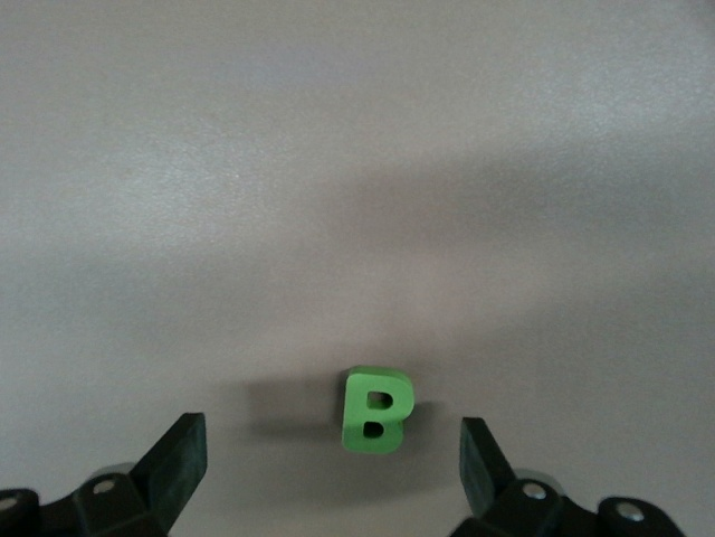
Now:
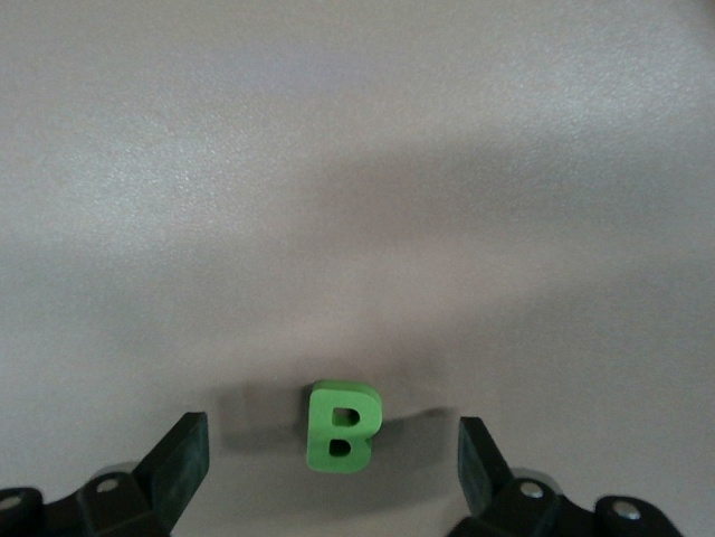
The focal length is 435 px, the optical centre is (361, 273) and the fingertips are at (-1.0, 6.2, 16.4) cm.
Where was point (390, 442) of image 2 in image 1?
[419, 427]
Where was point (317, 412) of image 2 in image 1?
[353, 395]
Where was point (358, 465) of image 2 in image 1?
[390, 447]
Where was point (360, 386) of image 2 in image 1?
[393, 372]
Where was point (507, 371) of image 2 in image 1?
[526, 369]
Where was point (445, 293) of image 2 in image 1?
[466, 294]
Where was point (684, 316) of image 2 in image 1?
[697, 318]
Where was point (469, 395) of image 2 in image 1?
[490, 390]
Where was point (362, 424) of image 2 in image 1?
[395, 407]
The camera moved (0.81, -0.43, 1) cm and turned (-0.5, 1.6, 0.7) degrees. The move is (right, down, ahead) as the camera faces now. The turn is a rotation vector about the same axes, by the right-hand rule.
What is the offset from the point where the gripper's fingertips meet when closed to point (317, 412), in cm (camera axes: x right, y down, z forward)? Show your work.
Same point in image 1: (353, 395)
Lens distortion: small
Corrected for the turn = (353, 395) rotated by (0.5, -1.6, -0.7) degrees = (342, 391)
Parallax in x = 342 - 317 = 25 px
Pixels from centre = 342 - 361 = -19 px
Depth = (focal length × move right - pixels from centre × move ahead) / parallax = (435 × 0.81 - (-19) × 1) / 25 = (352.35 - (-19)) / 25 = 371.35 / 25 = 14.9 cm
Right of the camera = (x - centre x) × depth / focal length = (317 - 361) × 14.9 / 435 = -1.5 cm
Down from the camera = (y - centre y) × depth / focal length = (412 - 273) × 14.9 / 435 = 4.8 cm
Offset = (right, down, depth) - fingertips = (-1.5, 4.8, 14.9) - (-1.0, 6.2, 16.4) = (-0.5, -1.4, -1.5) cm
Between the fingers? maybe
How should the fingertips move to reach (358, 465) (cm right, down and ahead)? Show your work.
Same point in image 1: (390, 447)
Lens distortion: small
Corrected for the turn = (390, 447) rotated by (0.5, -1.6, -0.7) degrees = (380, 442)
Parallax in y = 442 - 465 = -23 px
Pixels from centre = 442 - 273 = 169 px
Depth = (focal length × move down - pixels from centre × move ahead) / parallax = (435 × (-0.43) - 169 × 1) / (-23) = (-187.05 - 169) / (-23) = -356.05 / (-23) = 15.5 cm
Right of the camera = (x - centre x) × depth / focal length = (358 - 361) × 15.5 / 435 = -0.1 cm
Down from the camera = (y - centre y) × depth / focal length = (465 - 273) × 15.5 / 435 = 6.8 cm
Offset = (right, down, depth) - fingertips = (-0.1, 6.8, 15.5) - (-1.0, 6.2, 16.4) = (0.9, 0.6, -0.9) cm
Between the fingers? yes
